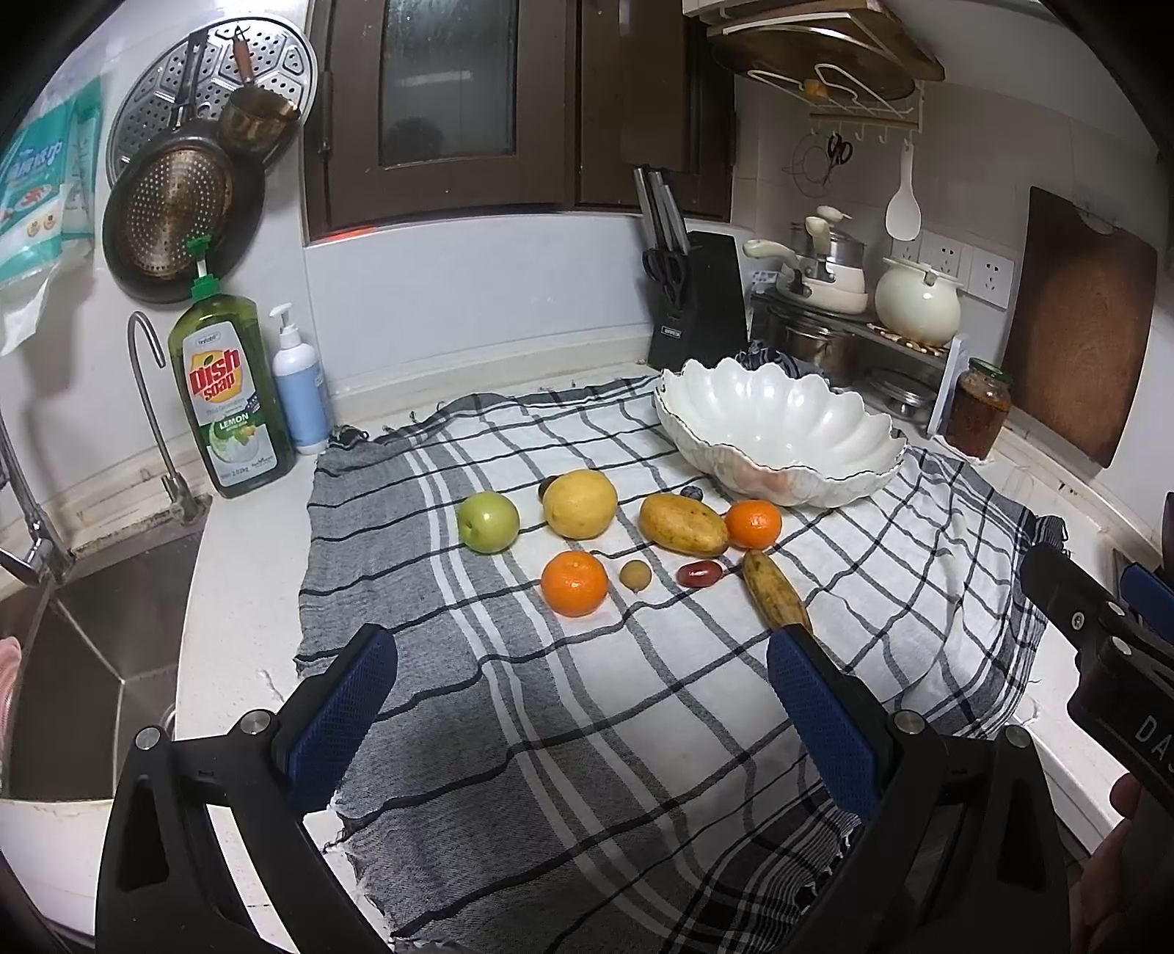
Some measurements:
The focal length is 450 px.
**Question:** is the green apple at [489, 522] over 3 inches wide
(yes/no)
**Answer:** No.

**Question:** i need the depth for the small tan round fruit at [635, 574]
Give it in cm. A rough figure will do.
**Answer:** Approximately 32 centimetres.

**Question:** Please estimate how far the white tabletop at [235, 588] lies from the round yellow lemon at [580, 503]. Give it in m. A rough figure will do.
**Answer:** Approximately 0.32 metres.

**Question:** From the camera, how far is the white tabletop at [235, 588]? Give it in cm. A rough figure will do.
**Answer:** Approximately 31 centimetres.

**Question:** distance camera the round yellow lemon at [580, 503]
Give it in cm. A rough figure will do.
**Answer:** Approximately 35 centimetres.

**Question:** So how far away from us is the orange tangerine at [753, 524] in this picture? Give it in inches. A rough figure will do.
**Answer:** Approximately 13 inches.

